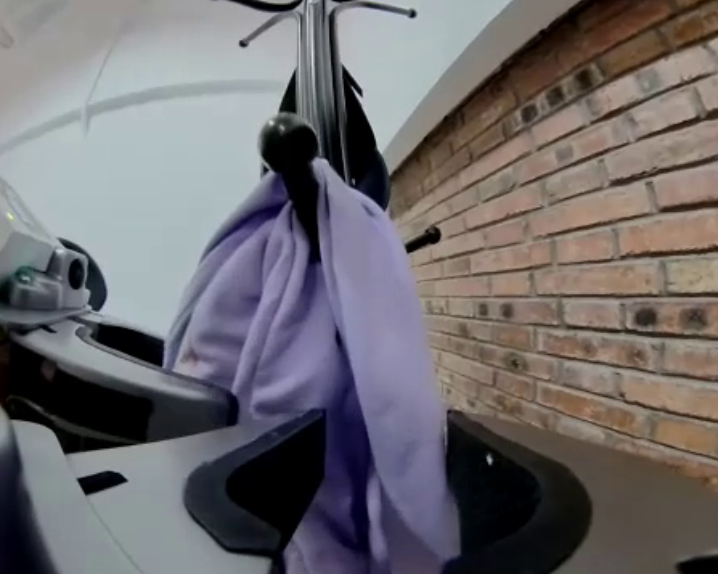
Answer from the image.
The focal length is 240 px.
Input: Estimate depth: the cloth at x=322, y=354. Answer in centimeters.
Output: 10.0
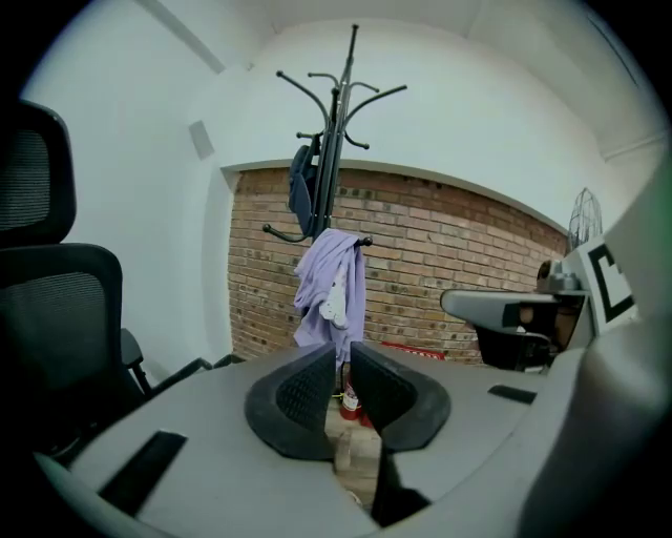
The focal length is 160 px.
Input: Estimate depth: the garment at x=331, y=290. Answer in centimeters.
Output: 31.0
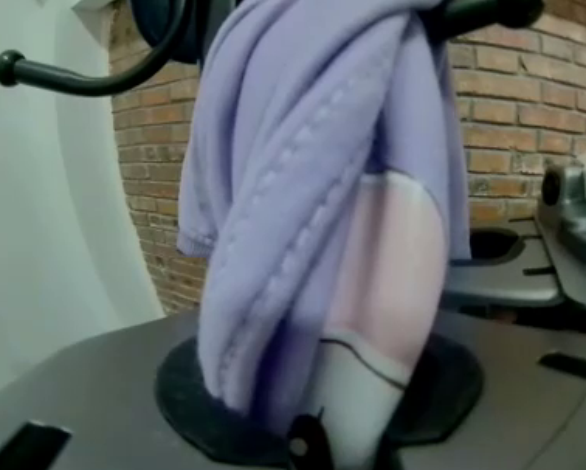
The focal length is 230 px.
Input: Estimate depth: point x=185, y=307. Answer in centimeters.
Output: 96.4
